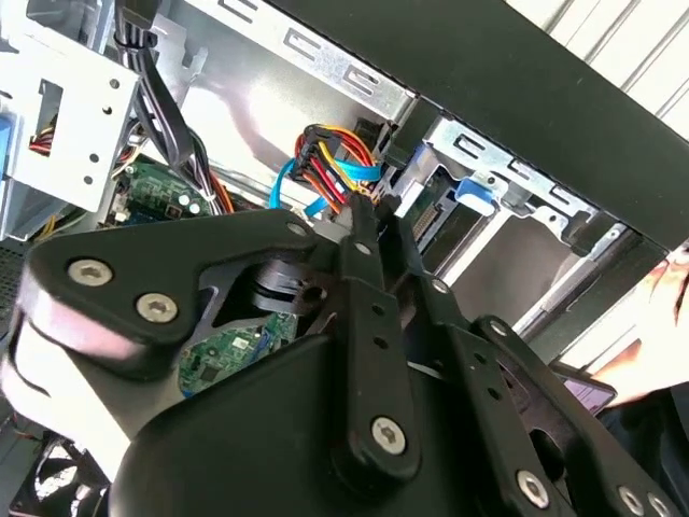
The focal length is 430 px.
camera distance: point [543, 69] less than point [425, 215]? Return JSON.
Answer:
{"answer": true}
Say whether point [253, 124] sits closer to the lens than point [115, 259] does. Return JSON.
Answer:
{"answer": false}
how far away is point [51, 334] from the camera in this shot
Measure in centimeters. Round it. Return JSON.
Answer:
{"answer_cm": 7}
